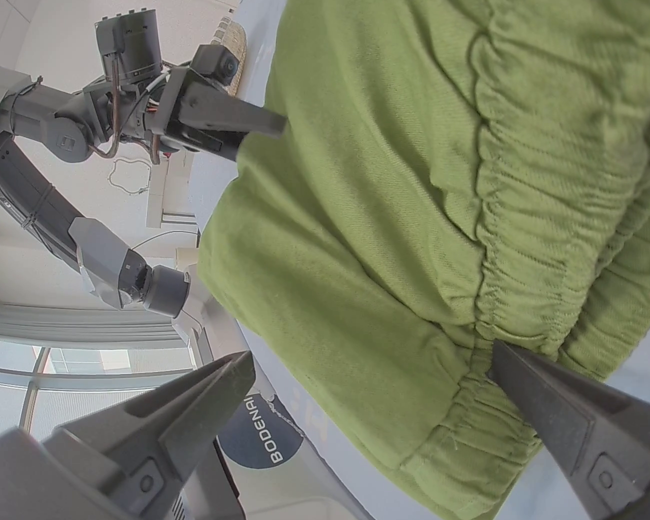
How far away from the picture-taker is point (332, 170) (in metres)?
0.126

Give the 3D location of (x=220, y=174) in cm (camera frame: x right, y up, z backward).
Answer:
(-20.5, 15.8, -47.0)

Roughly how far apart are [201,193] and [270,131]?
61.8cm

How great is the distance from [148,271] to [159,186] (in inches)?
121.39

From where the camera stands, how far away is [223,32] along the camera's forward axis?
0.346 meters

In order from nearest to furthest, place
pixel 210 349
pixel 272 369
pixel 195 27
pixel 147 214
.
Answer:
1. pixel 272 369
2. pixel 210 349
3. pixel 195 27
4. pixel 147 214

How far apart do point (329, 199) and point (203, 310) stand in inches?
14.79

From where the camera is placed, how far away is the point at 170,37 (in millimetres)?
1738

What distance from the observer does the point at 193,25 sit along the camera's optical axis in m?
1.701

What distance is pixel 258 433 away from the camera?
213mm

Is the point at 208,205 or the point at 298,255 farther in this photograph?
the point at 208,205

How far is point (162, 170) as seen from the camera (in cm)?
276.7

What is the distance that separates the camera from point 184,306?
1.431 feet

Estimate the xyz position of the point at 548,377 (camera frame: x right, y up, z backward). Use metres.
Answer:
(0.065, -0.038, -0.058)

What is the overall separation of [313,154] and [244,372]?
4.37 inches

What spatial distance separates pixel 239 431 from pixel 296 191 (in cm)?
21.5

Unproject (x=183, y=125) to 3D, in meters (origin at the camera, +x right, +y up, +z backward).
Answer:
(-0.112, 0.099, -0.173)

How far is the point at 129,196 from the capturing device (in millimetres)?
2779

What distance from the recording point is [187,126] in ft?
0.585

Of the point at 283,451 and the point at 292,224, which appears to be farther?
the point at 283,451

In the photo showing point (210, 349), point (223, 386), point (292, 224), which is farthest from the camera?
point (210, 349)

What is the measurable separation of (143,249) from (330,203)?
12.660 ft

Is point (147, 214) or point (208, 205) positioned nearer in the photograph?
point (208, 205)
